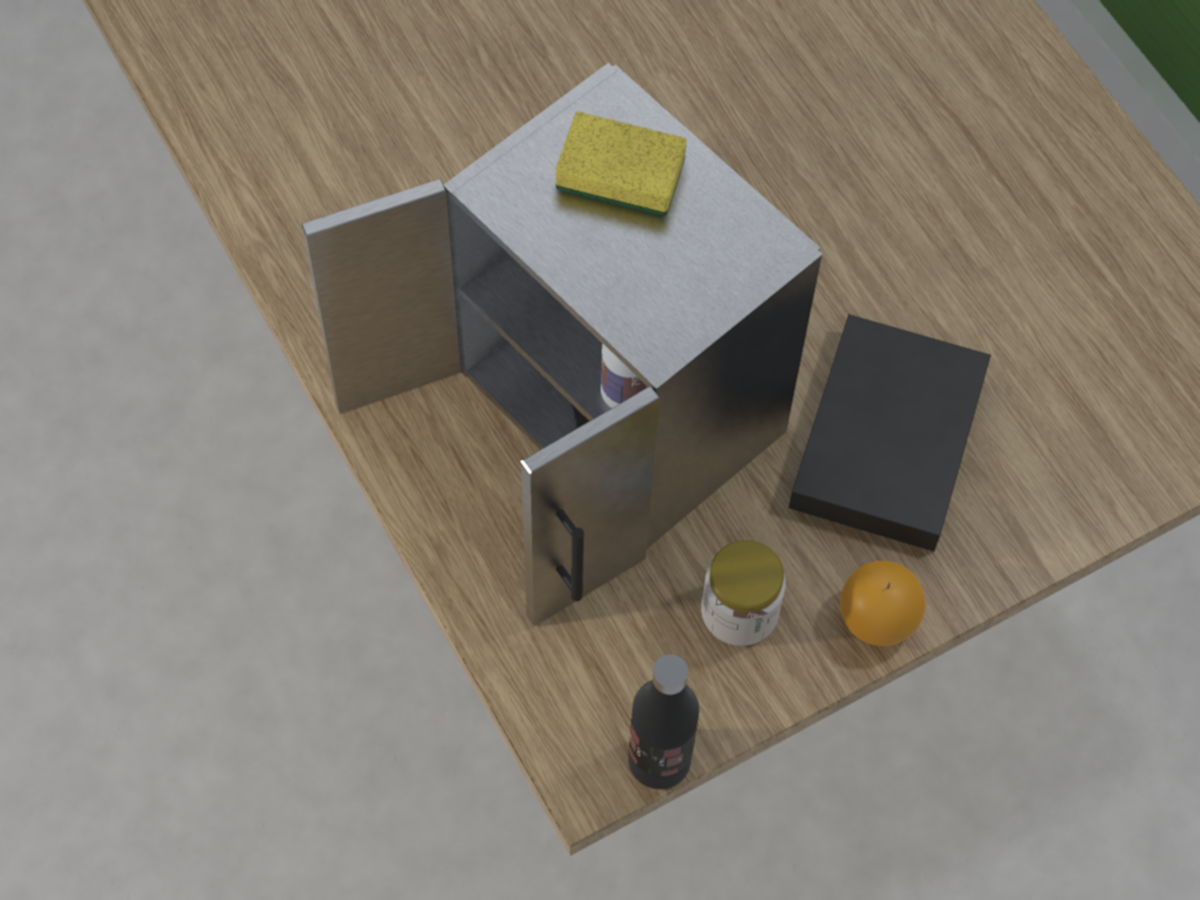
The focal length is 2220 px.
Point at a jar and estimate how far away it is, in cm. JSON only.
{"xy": [743, 593], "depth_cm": 207.4}
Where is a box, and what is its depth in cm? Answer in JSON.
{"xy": [890, 432], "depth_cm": 221.5}
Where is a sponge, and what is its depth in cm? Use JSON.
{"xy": [620, 163], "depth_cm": 195.6}
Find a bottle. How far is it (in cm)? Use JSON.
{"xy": [663, 726], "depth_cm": 194.8}
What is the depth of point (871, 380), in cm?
224.1
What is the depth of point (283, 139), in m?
2.408
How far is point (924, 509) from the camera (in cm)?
217.7
